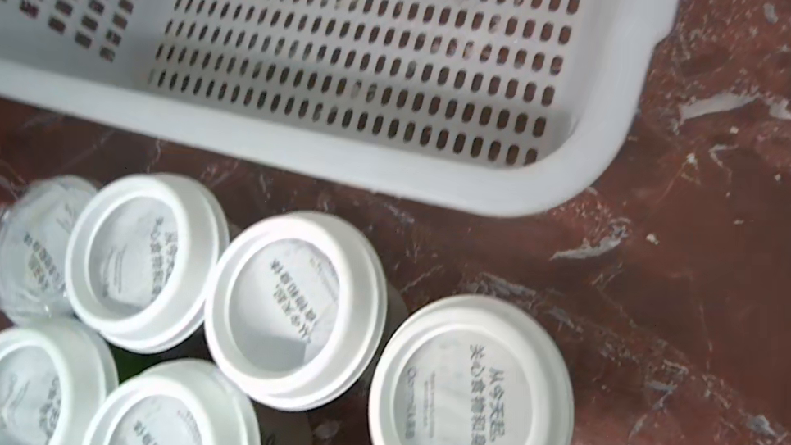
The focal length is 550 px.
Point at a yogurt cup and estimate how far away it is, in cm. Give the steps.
Pixel: (469, 400)
Edges: (369, 411), (573, 411)
Size in pixels = 573 - 369 = 204 px
Actual size: about 6.9 cm
Distance from the camera = focal length * actual size / size in pixels = 550 * 6.9 / 204 = 18.6 cm
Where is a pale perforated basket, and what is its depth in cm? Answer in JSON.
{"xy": [409, 41], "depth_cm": 30.3}
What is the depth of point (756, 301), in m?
0.24
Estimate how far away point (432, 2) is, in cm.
30.4
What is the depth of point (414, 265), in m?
0.28
